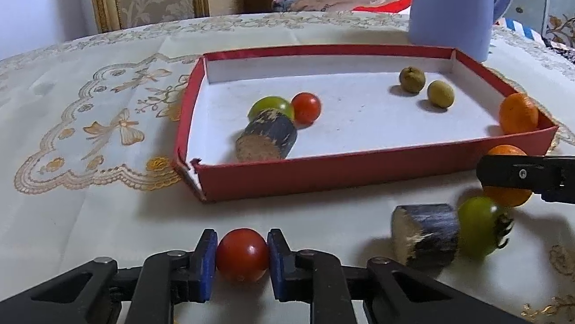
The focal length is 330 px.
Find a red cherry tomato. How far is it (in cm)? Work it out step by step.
Pixel: (243, 252)
Edge pixels: (242, 228), (242, 281)
Size in the image = 281 - 228 = 53 px
Actual size: about 2.3 cm
Depth = focal length * actual size / size in the image = 330 * 2.3 / 53 = 14.3 cm
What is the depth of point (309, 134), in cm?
26.6
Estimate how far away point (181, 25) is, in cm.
62.1
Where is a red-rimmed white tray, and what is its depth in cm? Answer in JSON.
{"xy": [374, 133], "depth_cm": 26.1}
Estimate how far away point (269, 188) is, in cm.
20.1
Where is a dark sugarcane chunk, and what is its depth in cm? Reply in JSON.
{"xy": [268, 137], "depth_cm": 20.8}
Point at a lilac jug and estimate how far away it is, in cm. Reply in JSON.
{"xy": [456, 10], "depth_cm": 39.1}
